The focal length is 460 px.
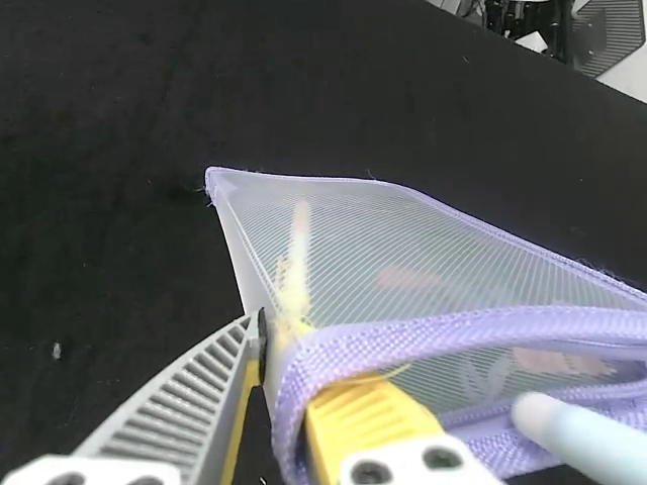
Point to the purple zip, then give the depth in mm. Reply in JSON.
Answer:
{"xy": [455, 327], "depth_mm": 109}

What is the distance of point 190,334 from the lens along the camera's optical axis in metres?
0.255

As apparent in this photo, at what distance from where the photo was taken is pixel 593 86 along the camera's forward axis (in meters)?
0.389

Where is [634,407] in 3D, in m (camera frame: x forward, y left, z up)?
(0.128, -0.090, -0.048)

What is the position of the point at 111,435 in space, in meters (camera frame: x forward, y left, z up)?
(0.082, 0.035, -0.035)

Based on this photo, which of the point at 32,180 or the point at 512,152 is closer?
the point at 32,180

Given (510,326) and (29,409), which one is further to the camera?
(29,409)

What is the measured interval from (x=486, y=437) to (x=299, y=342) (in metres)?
0.067

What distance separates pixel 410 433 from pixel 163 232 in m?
0.212

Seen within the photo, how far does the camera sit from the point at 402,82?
0.339 m

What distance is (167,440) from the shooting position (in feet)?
0.273

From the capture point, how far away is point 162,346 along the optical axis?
24.9 cm

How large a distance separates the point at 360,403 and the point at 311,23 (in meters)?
0.304

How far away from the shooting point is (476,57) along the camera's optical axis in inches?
14.33

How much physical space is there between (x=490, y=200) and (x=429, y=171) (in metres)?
0.050

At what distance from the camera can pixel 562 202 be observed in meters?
0.348

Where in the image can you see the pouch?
(424,252)

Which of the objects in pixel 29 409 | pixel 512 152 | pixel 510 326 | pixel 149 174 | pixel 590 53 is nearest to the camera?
pixel 510 326

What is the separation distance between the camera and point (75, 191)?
10.22 inches
